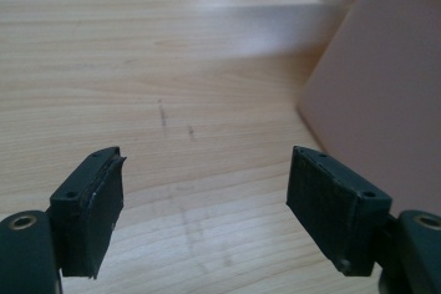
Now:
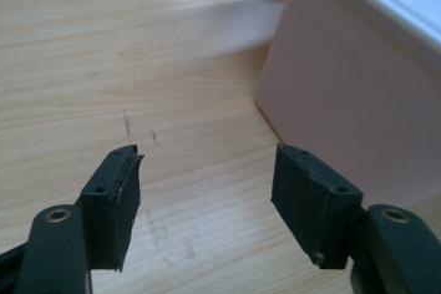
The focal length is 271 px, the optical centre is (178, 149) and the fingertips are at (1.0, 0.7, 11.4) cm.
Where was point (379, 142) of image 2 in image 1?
out of view
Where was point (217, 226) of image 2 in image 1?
[256, 234]
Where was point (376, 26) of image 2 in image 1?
out of view
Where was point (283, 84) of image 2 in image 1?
[335, 91]
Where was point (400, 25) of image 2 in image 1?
out of view
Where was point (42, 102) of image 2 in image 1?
[75, 84]
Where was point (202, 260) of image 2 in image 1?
[240, 270]
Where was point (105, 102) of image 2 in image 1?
[140, 91]
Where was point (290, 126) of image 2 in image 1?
[337, 136]
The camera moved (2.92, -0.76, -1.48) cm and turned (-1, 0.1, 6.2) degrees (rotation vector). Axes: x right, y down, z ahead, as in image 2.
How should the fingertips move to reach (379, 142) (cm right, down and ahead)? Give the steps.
Match in image 1: out of view, so can't triangulate
Estimated depth ≈ 15.4 cm
Right of the camera = (x − centre x) × depth ÷ focal length = (379 − 178) × 15.4 ÷ 271 = 11.4 cm
Down from the camera = (y − centre y) × depth ÷ focal length = (142 − 149) × 15.4 ÷ 271 = -0.4 cm
From the fingertips = (right, down, depth) − fingertips = (11.4, -0.4, 15.4) − (1.0, 0.7, 11.4) = (10.4, -1.1, 4.0) cm
If I closed now, would that point be between the fingertips? no
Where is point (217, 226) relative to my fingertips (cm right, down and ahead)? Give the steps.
Match in image 1: (256, 234)
Lens distortion: small
With the camera's turn undone = (256, 234) rotated by (1, -0.1, -6.2) degrees = (264, 220)
Disparity in x = 264 − 217 = 47 px
Pixels from centre = 264 − 178 = 86 px
Depth = (focal length × move right − pixels from centre × move ahead) ÷ disparity = (271 × 2.92 − 86 × (-1.48)) ÷ 47 = (791.32 − (-127.28)) ÷ 47 = 918.6 ÷ 47 = 19.5 cm
Right of the camera = (x − centre x) × depth ÷ focal length = (217 − 178) × 19.5 ÷ 271 = 2.8 cm
Down from the camera = (y − centre y) × depth ÷ focal length = (226 − 149) × 19.5 ÷ 271 = 5.5 cm
From the fingertips = (right, down, depth) − fingertips = (2.8, 5.5, 19.5) − (1.0, 0.7, 11.4) = (1.8, 4.8, 8.1) cm
If I closed now, would that point be between the fingertips? no
